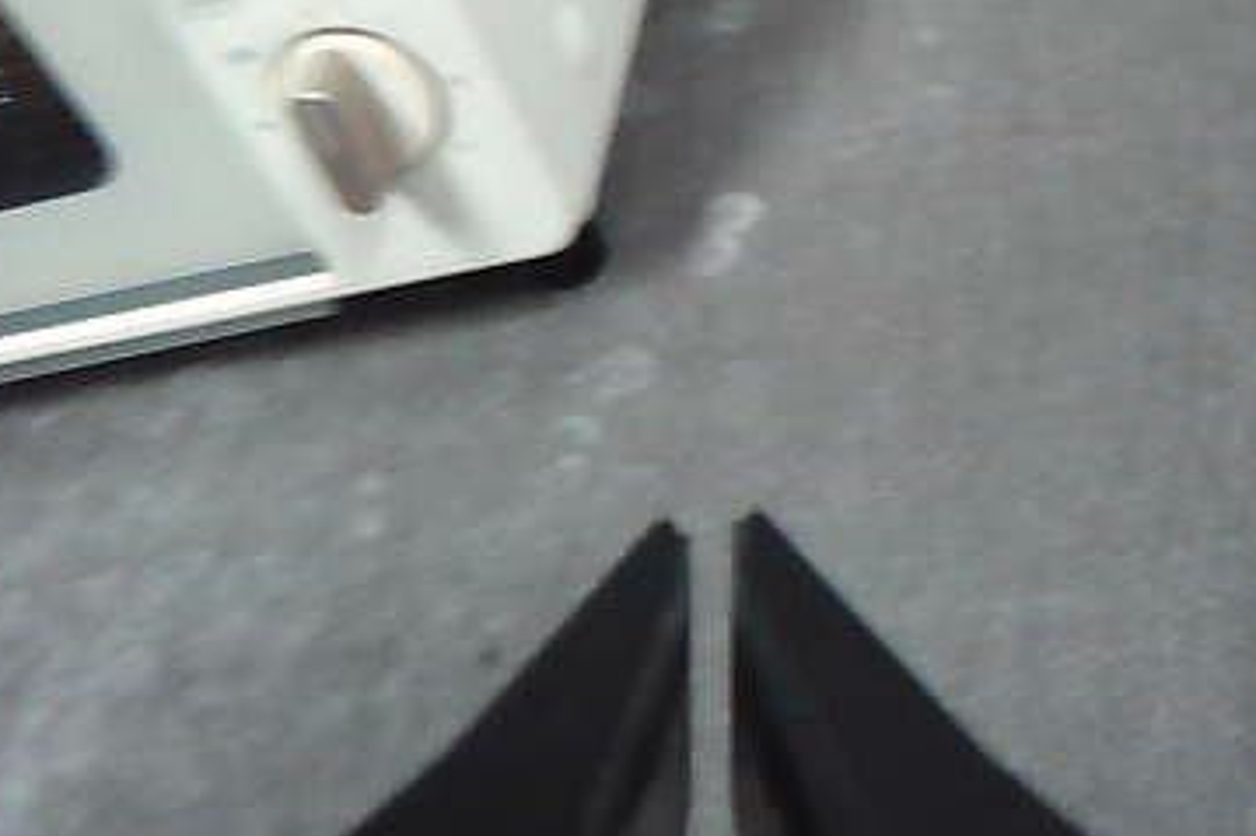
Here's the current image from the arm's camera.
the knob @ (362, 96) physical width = 2.9 cm
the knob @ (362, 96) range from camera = 32.9 cm
